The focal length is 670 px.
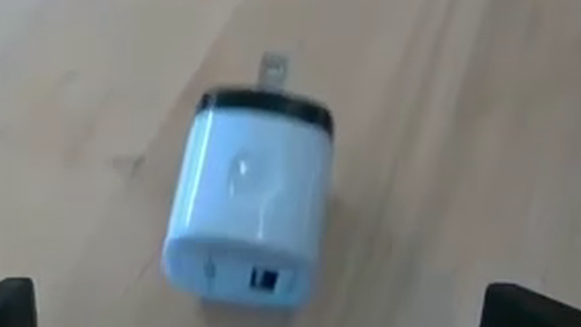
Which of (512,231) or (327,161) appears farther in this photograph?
(512,231)

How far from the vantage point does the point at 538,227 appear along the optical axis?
6.43 inches

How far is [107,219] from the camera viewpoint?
160 mm

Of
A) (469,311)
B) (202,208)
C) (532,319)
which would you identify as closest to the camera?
(532,319)

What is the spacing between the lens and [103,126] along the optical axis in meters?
0.17

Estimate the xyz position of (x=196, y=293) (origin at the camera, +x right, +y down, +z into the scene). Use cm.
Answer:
(-2.1, 2.9, 14.4)

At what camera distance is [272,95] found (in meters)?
0.14

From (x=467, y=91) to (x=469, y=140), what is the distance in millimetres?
16

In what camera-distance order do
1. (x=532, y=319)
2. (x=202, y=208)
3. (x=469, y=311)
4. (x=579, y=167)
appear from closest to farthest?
(x=532, y=319) < (x=202, y=208) < (x=469, y=311) < (x=579, y=167)

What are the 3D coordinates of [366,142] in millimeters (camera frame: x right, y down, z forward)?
(19, -5, 175)

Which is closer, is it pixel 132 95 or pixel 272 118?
pixel 272 118

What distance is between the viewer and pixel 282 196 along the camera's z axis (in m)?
0.13

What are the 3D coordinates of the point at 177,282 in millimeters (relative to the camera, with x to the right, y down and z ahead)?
(-25, 26, 141)

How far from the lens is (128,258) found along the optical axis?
6.07 inches

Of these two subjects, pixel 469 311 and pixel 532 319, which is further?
pixel 469 311

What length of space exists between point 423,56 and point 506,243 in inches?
2.32

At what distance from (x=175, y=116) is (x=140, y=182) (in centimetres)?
2.2

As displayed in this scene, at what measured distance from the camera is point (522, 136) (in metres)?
0.18

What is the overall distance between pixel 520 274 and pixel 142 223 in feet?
0.29

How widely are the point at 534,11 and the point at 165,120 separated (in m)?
0.11

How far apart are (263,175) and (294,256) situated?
0.056ft

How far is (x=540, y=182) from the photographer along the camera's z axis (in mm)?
170

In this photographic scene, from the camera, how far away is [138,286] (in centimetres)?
15.0
